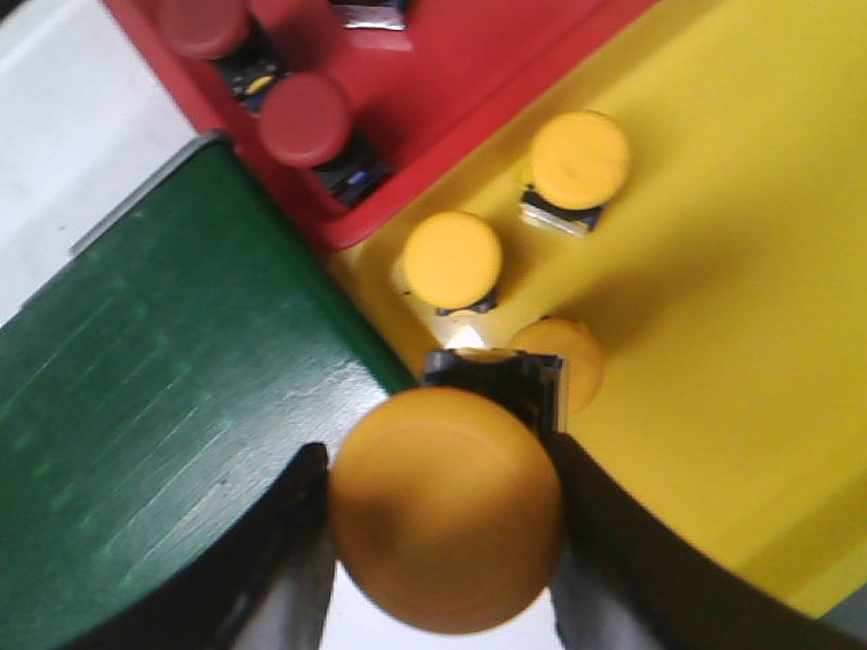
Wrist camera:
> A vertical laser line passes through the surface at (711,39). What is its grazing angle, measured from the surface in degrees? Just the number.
89
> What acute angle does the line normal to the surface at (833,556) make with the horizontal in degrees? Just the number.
34
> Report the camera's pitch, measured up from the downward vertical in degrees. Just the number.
9
